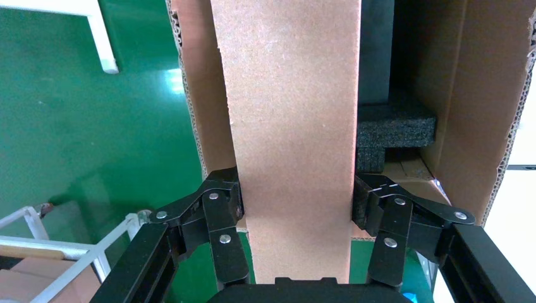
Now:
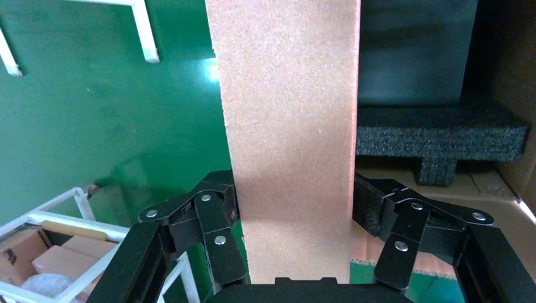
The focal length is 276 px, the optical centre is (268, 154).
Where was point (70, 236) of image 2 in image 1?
[20, 258]
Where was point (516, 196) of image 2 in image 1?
[432, 176]
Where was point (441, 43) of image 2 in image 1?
[368, 50]
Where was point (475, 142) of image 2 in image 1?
[397, 132]
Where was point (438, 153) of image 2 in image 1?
[370, 143]
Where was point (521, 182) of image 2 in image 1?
[434, 163]
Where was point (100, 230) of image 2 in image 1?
[56, 249]
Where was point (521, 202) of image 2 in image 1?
[436, 181]
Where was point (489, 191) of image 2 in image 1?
[413, 174]
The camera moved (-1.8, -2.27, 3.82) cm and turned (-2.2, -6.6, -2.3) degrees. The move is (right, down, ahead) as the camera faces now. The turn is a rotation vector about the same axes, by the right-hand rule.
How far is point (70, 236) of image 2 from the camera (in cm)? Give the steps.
Match in image 1: (20, 258)
Lens distortion: small
Without the rotation = (20, 258) rotated by (2.2, 6.6, 2.3) degrees = (72, 229)
Parallax in y = 229 − 236 = -7 px, too small to triangulate
Estimated depth ≈ 147.4 cm
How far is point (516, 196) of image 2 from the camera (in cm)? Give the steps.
Match in image 1: (432, 176)
Lens distortion: small
Without the rotation = (432, 176) rotated by (2.2, 6.6, 2.3) degrees = (477, 174)
Parallax in x = 477 − 516 = -39 px
Pixels from centre = 477 − 268 = 209 px
Depth = (focal length × move right − pixels from centre × move ahead) ÷ parallax = (276 × (-1.8) − 209 × 3.82) ÷ (-39) = (-496.8 − 798.38) ÷ (-39) = -1295.18 ÷ (-39) = 33.2 cm
